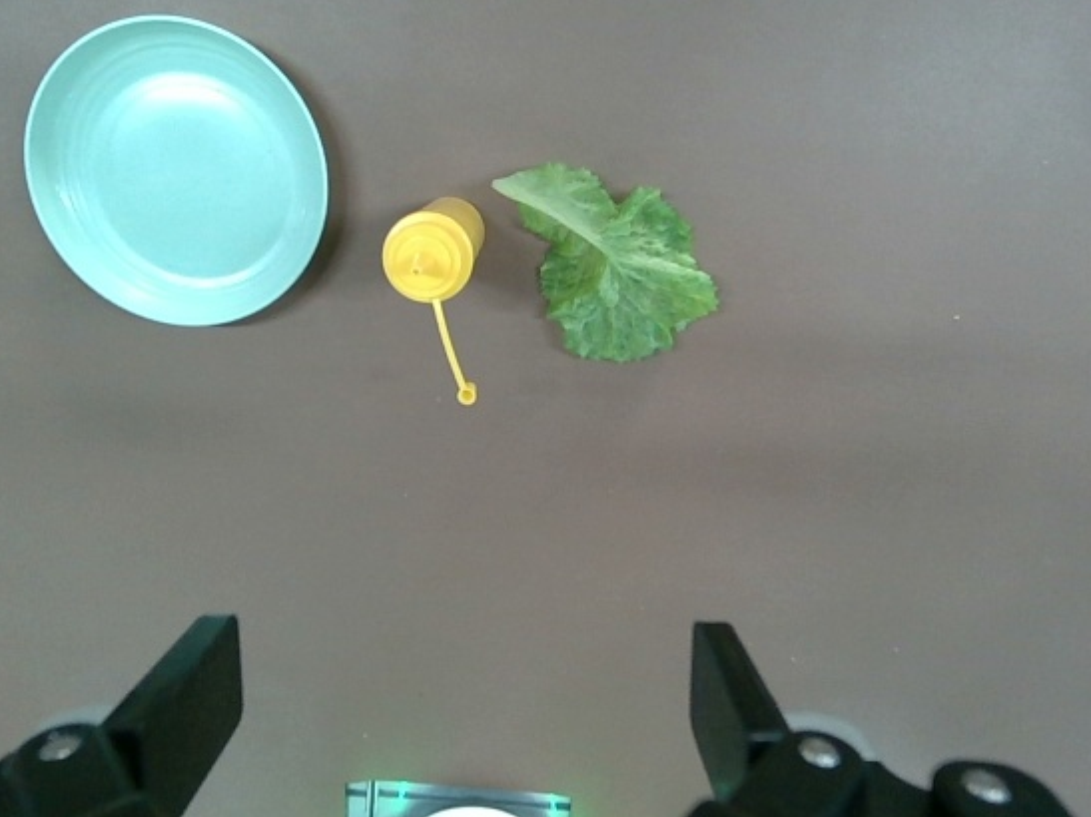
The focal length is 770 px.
Splitting the image down the middle and listing items per half, on which half's list, left or right, does the mint-green plate @ (174, 150) appear? Answer in JSON. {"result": "left"}
If something is placed just right of the lettuce leaf in the picture, is it on the side of the lettuce leaf that faces the yellow bottle @ (431, 246)? Answer in JSON. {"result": "no"}
Moving the lettuce leaf only sideways to close the gap with the yellow bottle @ (431, 246), does it go left or right? Answer in JSON. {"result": "left"}
For a narrow frame that holds only half the photo, right or left, which half should go in so the mint-green plate @ (174, 150) is excluded? Answer in JSON. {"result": "right"}
